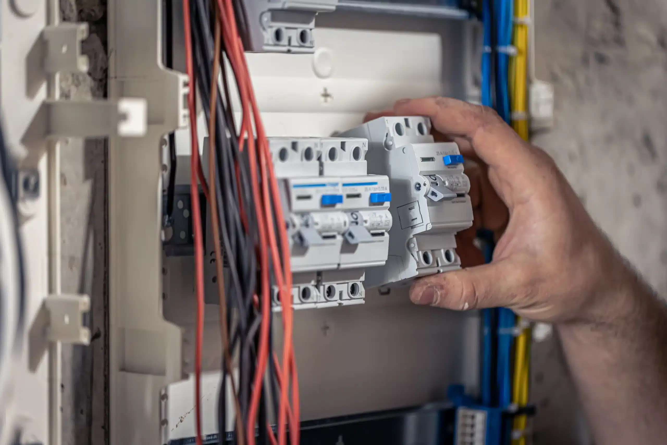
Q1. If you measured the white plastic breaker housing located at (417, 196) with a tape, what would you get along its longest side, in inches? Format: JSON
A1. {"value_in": 3.5}

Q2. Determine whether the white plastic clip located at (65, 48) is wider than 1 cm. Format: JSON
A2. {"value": true}

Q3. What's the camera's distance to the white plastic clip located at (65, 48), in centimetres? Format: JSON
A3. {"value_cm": 48.3}

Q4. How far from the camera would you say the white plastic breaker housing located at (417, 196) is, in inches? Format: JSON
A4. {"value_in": 22.8}

